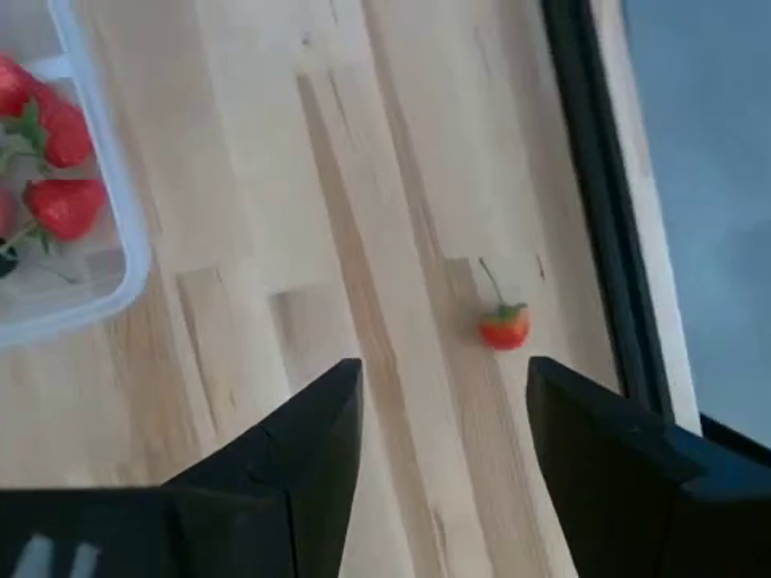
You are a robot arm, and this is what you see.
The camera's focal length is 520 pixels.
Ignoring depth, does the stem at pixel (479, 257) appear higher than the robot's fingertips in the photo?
yes

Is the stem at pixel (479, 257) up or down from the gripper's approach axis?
down

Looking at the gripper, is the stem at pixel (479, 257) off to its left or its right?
right

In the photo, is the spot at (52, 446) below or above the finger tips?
below

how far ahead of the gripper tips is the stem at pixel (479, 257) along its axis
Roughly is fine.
0.19m

